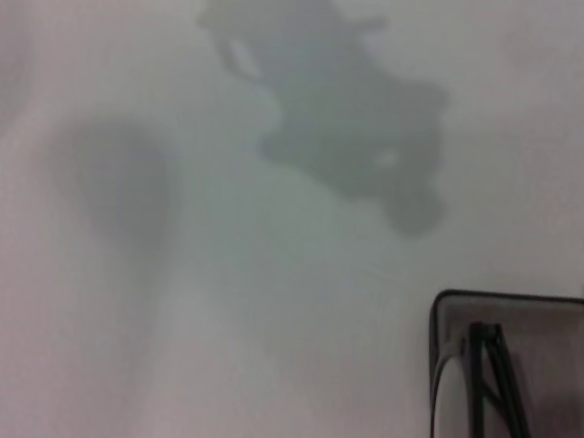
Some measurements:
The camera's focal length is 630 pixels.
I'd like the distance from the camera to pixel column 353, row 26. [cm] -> 35.4 centimetres.
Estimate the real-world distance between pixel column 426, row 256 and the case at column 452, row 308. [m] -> 0.031 metres.
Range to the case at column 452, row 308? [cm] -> 27.4 centimetres.
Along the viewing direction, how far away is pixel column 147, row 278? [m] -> 0.294 metres.
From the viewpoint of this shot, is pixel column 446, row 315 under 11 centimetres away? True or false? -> False.
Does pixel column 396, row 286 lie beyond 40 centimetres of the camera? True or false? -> False.
